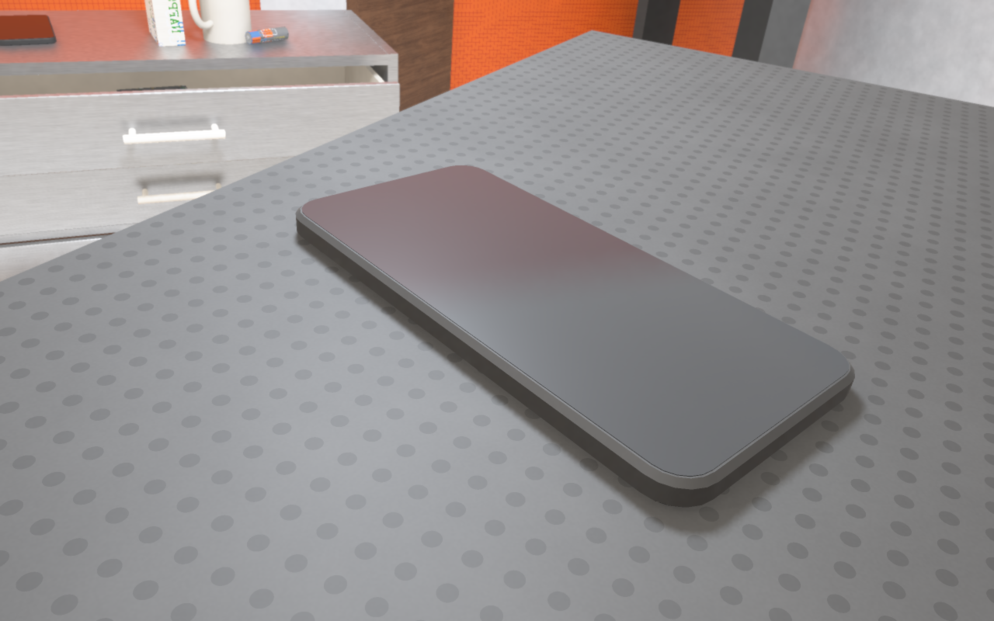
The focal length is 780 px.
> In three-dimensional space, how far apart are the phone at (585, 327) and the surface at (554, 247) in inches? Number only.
1.7
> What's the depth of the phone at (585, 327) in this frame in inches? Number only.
7.8
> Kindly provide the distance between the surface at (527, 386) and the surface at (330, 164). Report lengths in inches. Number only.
6.2
